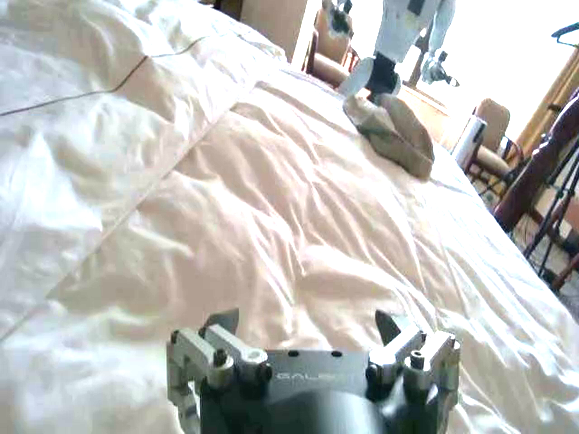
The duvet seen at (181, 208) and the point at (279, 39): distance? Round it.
~292 centimeters

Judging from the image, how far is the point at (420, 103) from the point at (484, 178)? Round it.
~117 centimeters

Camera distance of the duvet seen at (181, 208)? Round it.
~49 centimeters

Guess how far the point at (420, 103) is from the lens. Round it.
~427 centimeters

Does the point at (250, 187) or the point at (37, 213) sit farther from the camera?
The point at (250, 187)

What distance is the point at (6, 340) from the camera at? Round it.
~26 centimeters

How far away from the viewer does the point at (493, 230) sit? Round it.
~101 centimeters

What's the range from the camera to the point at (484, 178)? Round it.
~386 centimeters

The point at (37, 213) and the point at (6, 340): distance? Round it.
~13 centimeters

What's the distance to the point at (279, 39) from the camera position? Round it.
~306 centimeters

